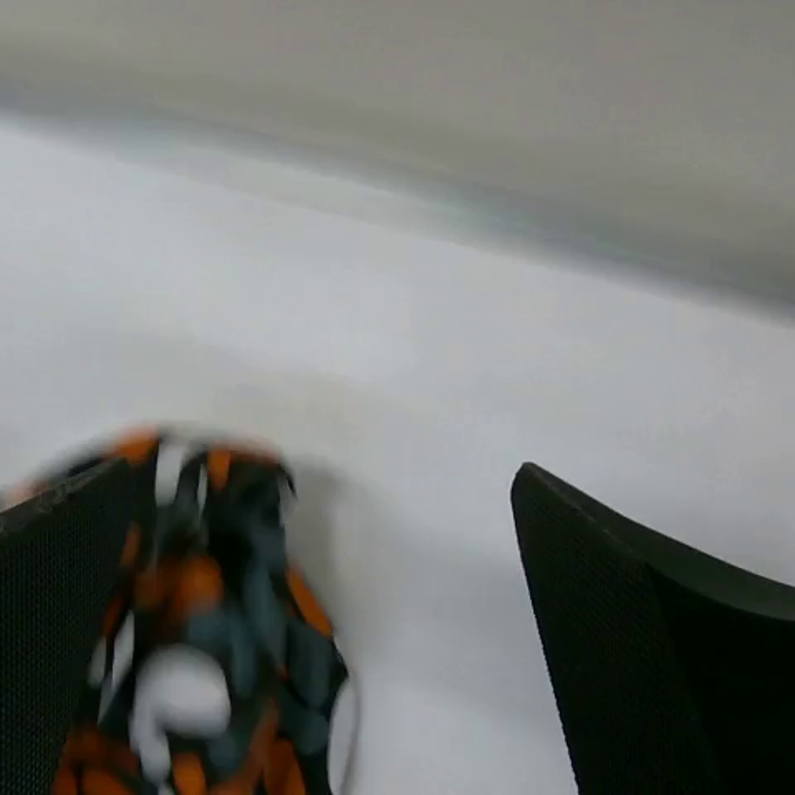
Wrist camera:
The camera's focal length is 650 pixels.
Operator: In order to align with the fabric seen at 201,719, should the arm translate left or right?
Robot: left
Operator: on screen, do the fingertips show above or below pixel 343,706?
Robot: above
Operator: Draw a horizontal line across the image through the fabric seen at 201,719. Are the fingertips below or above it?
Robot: above
